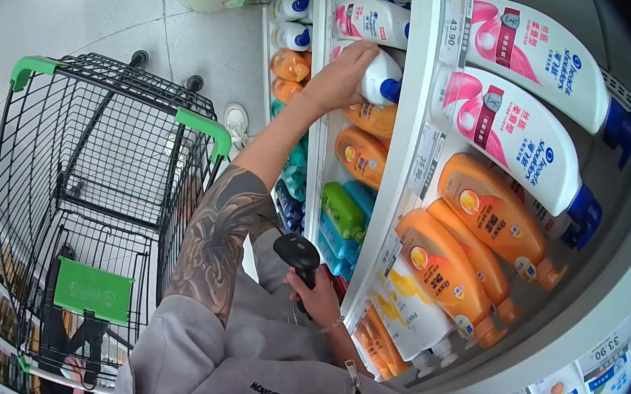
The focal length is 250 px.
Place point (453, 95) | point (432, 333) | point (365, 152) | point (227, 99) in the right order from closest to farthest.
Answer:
point (453, 95) → point (432, 333) → point (365, 152) → point (227, 99)

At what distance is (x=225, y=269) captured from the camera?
220 mm

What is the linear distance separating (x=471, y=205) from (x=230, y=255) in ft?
1.11

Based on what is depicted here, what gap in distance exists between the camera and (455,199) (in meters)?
0.35

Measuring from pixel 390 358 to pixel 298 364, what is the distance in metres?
0.38

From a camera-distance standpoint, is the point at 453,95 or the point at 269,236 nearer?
the point at 453,95

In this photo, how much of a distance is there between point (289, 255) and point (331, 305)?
0.395 feet

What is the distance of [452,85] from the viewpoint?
0.23 meters

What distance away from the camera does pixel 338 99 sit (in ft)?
1.20

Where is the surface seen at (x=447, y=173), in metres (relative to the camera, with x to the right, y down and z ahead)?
(0.215, -0.042, 0.357)

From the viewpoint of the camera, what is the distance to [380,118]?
44.8cm

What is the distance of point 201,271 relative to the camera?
0.20 metres

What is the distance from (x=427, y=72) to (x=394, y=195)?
185 mm

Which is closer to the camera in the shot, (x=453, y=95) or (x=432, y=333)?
(x=453, y=95)

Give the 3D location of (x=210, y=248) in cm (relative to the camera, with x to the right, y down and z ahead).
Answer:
(-10.4, 5.0, 22.4)

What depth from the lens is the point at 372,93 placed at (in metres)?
0.36

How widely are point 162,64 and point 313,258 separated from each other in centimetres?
92.4

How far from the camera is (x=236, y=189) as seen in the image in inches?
10.30

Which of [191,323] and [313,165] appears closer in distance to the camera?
[191,323]

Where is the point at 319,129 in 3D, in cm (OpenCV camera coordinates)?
(1.1, -17.2, 60.8)

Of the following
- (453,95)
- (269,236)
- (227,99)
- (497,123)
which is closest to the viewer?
(497,123)

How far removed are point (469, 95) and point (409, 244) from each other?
25.2 cm

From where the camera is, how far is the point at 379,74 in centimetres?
34.8
